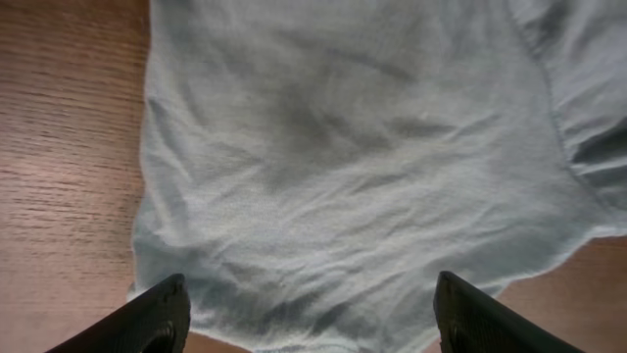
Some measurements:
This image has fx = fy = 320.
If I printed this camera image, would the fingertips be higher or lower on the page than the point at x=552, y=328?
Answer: Higher
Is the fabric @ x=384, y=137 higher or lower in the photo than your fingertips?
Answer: Higher
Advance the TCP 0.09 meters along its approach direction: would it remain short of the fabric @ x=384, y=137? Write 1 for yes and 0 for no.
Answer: 0
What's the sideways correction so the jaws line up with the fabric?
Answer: Right: 0.026 meters
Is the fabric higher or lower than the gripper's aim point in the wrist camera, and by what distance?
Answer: Up: 0.035 meters
